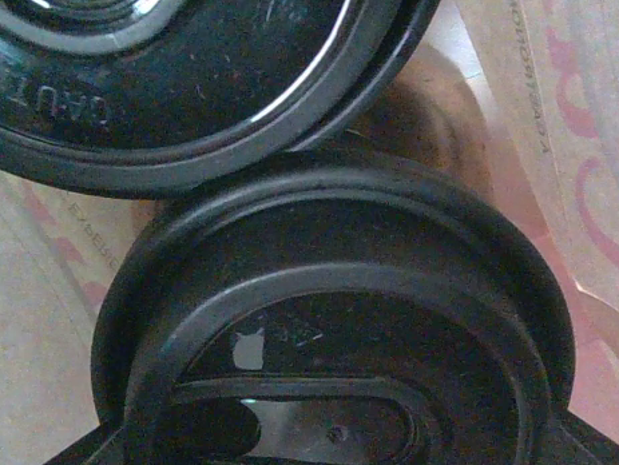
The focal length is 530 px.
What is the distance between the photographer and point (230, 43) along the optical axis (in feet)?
0.288

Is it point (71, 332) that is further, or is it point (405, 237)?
point (71, 332)

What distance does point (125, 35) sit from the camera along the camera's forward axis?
0.086m

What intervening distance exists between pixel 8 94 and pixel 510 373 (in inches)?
3.73

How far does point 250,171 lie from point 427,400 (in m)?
0.049

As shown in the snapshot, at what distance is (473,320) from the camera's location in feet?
0.254

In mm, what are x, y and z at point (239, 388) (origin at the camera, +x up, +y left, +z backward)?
(-24, 11, -82)

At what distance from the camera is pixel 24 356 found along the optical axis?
202 mm

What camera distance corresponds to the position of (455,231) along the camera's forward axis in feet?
0.298

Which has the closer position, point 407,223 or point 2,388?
point 407,223

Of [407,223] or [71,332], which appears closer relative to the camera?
[407,223]

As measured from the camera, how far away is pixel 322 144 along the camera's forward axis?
99 millimetres

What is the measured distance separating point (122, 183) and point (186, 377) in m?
0.038

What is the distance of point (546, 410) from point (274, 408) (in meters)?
0.044

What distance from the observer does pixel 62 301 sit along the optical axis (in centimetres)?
19.7

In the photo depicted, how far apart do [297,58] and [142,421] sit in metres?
0.064

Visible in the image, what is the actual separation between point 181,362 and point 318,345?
0.068 feet

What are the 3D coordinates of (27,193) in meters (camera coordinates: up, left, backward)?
(0.013, 0.096, -0.181)

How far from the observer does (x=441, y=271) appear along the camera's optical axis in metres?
0.077

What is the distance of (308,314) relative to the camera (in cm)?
8.0

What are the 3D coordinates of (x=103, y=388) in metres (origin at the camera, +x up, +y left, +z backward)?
(-0.029, 0.038, -0.098)
